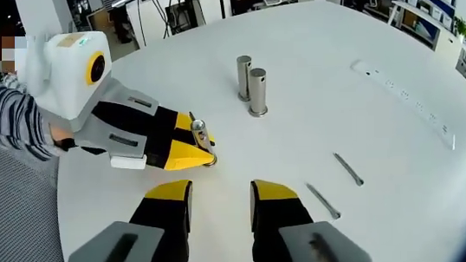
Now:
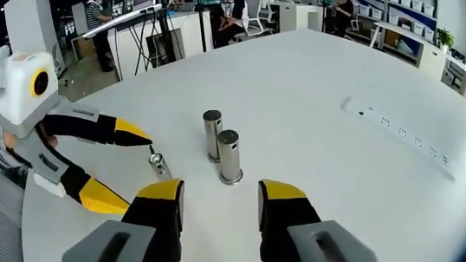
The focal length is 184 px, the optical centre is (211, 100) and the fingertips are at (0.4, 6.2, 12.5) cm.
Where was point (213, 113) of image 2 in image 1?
[244, 57]
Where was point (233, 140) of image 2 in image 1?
[262, 74]
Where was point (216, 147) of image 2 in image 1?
[246, 87]
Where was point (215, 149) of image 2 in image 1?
[245, 89]
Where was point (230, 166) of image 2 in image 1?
[258, 97]
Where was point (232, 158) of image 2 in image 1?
[260, 89]
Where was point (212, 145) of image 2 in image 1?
[243, 85]
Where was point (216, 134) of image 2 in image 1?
[246, 74]
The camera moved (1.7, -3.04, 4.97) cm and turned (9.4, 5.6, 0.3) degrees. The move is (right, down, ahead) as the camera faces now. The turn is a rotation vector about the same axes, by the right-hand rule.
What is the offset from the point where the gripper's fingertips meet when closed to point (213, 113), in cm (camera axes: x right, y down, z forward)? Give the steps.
Match in image 1: (244, 57)
Lens distortion: small
Corrected for the turn = (244, 57) rotated by (-9.4, -5.6, -0.3) degrees = (225, 88)
Parallax in y = 88 - 113 = -25 px
Pixels from centre = 88 - 100 = -12 px
Depth = (focal length × move down - pixels from centre × move ahead) / parallax = (184 × (-3.04) - (-12) × 4.97) / (-25) = (-559.36 - (-59.64)) / (-25) = -499.72 / (-25) = 20.0 cm
Right of the camera = (x - centre x) × depth / focal length = (213 - 211) × 20.0 / 184 = 0.2 cm
Down from the camera = (y - centre y) × depth / focal length = (113 - 100) × 20.0 / 184 = 1.4 cm
Offset = (right, down, depth) - fingertips = (0.2, 1.4, 20.0) - (0.4, 6.2, 12.5) = (-0.2, -4.8, 7.5) cm
If I closed now, would that point be between the fingertips? no
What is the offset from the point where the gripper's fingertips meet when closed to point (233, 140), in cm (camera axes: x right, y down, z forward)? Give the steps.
Match in image 1: (262, 74)
Lens distortion: small
Corrected for the turn = (262, 74) rotated by (-9.4, -5.6, -0.3) degrees = (243, 104)
Parallax in y = 104 - 140 = -36 px
Pixels from centre = 104 - 100 = 4 px
Depth = (focal length × move down - pixels from centre × move ahead) / parallax = (184 × (-3.04) - 4 × 4.97) / (-36) = (-559.36 - 19.88) / (-36) = -579.24 / (-36) = 16.1 cm
Right of the camera = (x - centre x) × depth / focal length = (233 - 211) × 16.1 / 184 = 1.9 cm
Down from the camera = (y - centre y) × depth / focal length = (140 - 100) × 16.1 / 184 = 3.5 cm
Offset = (right, down, depth) - fingertips = (1.9, 3.5, 16.1) - (0.4, 6.2, 12.5) = (1.5, -2.7, 3.6) cm
If I closed now, would that point be between the fingertips? no
